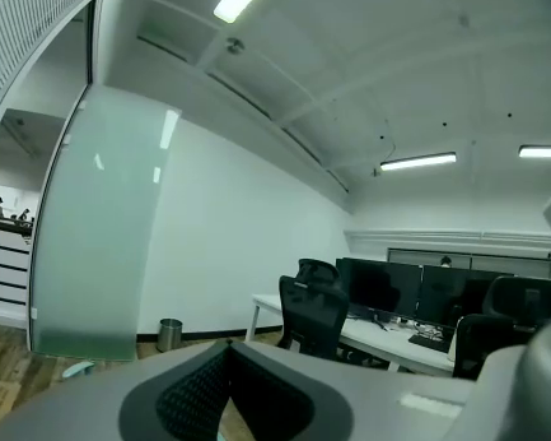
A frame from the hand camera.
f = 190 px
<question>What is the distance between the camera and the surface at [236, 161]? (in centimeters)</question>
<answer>244.8 centimeters</answer>
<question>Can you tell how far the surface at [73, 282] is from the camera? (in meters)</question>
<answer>0.845 meters</answer>
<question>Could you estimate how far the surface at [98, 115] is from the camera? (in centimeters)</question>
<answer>107.0 centimeters</answer>
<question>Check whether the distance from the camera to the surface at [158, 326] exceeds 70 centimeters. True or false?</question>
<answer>true</answer>
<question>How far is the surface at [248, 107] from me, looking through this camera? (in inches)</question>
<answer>112.0 inches</answer>
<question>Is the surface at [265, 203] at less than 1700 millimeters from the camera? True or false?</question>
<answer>false</answer>
